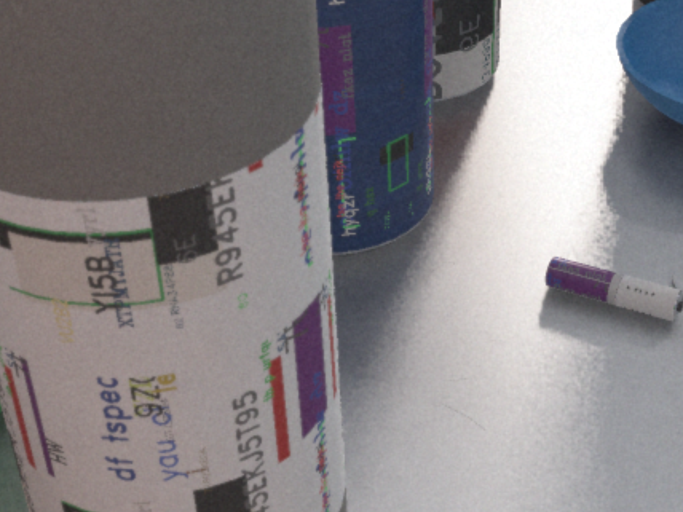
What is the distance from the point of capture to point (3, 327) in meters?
0.26

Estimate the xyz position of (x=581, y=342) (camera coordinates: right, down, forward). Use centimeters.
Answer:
(7.7, 2.7, 42.4)

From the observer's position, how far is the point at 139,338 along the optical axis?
25.1 centimetres

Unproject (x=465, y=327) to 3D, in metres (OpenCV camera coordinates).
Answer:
(0.040, 0.023, 0.433)

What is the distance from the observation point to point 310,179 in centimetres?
25.8

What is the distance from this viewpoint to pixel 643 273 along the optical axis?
0.45m

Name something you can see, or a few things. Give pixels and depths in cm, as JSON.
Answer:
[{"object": "battery", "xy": [615, 287], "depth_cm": 43.1}]

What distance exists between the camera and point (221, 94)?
22.8cm

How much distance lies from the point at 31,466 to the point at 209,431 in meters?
0.05

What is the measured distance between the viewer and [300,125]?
0.25 meters

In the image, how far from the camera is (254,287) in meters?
0.26

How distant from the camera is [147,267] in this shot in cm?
24.1
